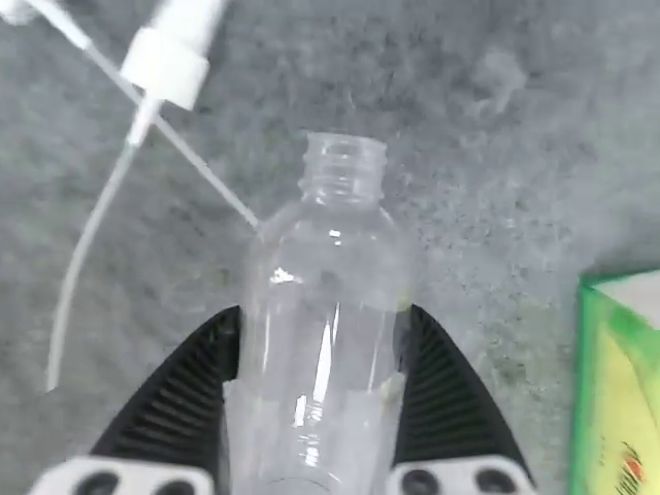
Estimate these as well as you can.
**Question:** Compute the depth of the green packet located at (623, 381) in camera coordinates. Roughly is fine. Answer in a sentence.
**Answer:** The z-distance from the camera to the green packet located at (623, 381) is 18 centimeters.

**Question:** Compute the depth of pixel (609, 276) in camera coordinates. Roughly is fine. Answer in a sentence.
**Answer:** The z-distance from the camera to pixel (609, 276) is 21 centimeters.

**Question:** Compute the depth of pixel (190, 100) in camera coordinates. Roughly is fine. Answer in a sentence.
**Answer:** The z-distance from the camera to pixel (190, 100) is 15 centimeters.

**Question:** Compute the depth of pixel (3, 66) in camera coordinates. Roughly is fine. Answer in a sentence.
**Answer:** The z-distance from the camera to pixel (3, 66) is 16 centimeters.

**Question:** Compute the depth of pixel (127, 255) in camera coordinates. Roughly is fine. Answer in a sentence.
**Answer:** The z-distance from the camera to pixel (127, 255) is 18 centimeters.

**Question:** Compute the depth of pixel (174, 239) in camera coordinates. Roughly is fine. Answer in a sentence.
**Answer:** The z-distance from the camera to pixel (174, 239) is 18 centimeters.

